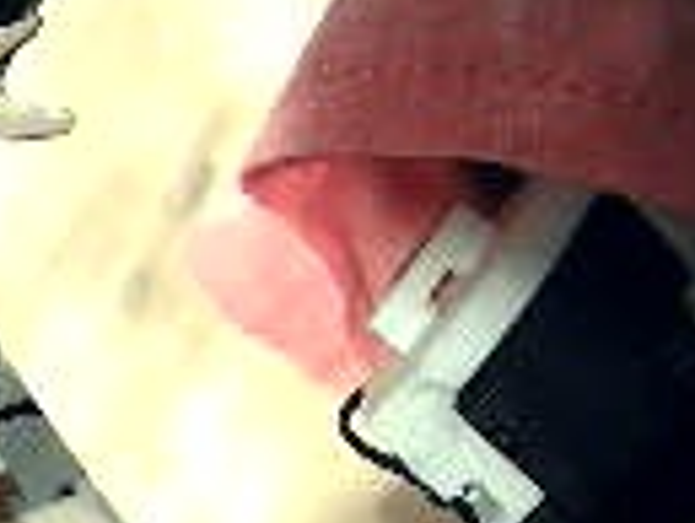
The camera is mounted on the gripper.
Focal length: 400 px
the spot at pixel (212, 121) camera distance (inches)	10.3
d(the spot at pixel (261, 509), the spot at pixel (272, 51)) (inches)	11.6
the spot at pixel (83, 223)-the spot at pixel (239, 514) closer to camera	spot at pixel (239, 514)
